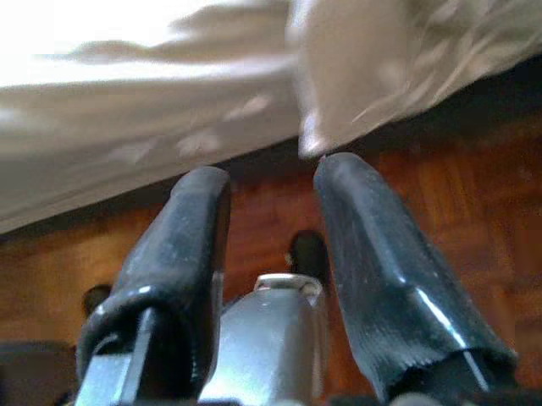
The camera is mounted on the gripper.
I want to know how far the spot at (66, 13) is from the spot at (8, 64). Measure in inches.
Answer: 2.3 inches.
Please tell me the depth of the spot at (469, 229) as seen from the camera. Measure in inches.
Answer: 26.2 inches.
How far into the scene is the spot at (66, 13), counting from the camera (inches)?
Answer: 9.0 inches.
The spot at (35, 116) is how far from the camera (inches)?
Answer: 9.9 inches.
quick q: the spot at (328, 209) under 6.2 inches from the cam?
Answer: Yes.
